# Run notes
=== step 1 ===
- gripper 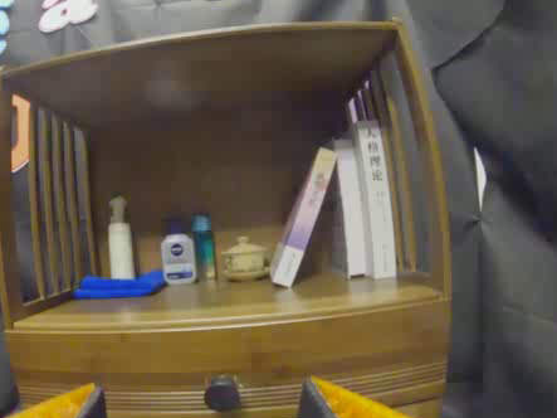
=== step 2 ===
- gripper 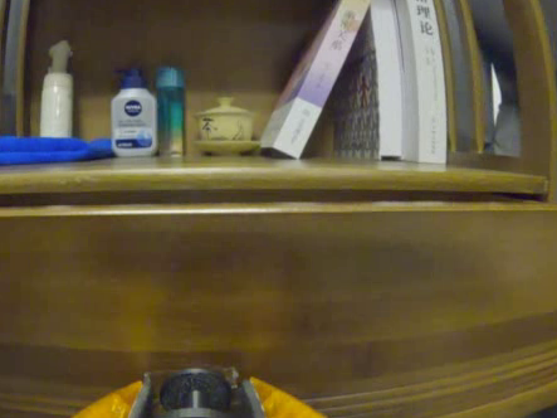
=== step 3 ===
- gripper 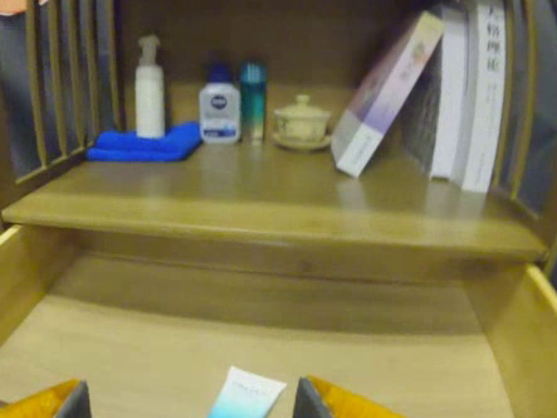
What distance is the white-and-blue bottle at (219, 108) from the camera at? Around 57.2cm
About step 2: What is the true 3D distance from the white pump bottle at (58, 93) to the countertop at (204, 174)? Around 37.3cm
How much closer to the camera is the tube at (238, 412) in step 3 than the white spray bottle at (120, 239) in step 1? 43.3cm
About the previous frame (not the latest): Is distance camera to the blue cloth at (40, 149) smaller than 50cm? Yes
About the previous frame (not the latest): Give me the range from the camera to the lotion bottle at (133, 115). Around 48.8cm
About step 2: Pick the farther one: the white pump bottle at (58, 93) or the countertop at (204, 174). The white pump bottle
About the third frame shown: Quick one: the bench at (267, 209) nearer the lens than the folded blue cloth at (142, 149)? Yes
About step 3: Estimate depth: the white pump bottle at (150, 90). Around 55.4cm
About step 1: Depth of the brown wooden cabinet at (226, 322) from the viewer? Around 41.9cm
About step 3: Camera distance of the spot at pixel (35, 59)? Around 35.7cm
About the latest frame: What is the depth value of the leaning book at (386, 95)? Around 42.9cm
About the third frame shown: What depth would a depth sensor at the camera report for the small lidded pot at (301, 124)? Around 54.1cm
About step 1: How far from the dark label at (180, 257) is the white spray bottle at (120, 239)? Around 11.9cm
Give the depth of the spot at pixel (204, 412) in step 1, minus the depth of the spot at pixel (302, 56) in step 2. -13.5cm
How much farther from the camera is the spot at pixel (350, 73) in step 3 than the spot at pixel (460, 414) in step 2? 41.6cm
